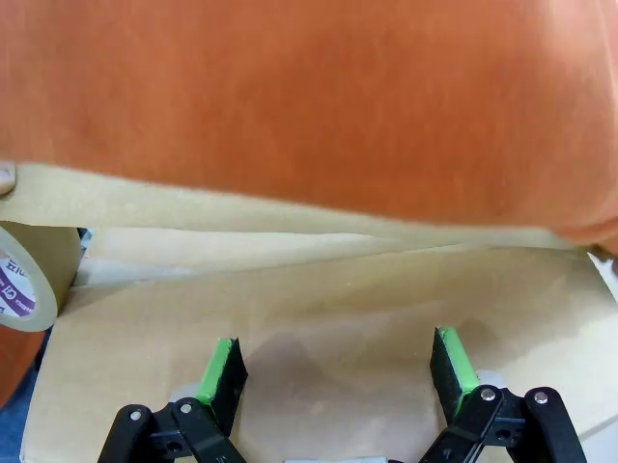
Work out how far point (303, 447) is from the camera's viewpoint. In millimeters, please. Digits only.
216

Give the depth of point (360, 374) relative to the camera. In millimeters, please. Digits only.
251

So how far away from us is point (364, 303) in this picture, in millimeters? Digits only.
295

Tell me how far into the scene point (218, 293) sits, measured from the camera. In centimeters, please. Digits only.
31.9

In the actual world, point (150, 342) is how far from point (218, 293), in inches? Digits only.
3.2

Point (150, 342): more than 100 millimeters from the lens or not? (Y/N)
Y

